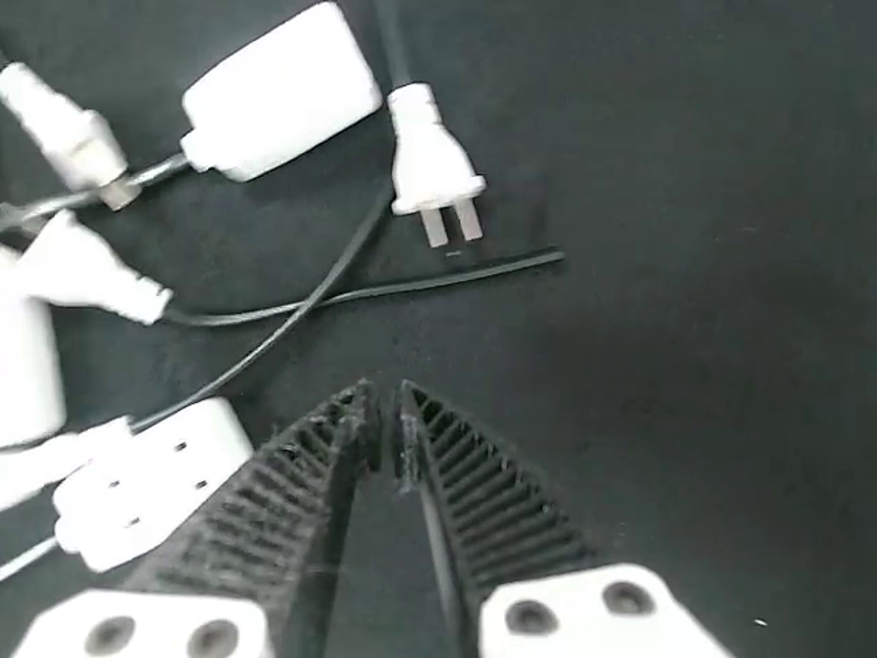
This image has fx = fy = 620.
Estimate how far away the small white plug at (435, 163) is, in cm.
19.3
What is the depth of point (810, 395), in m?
0.205
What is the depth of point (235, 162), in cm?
19.0
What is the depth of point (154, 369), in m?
0.197
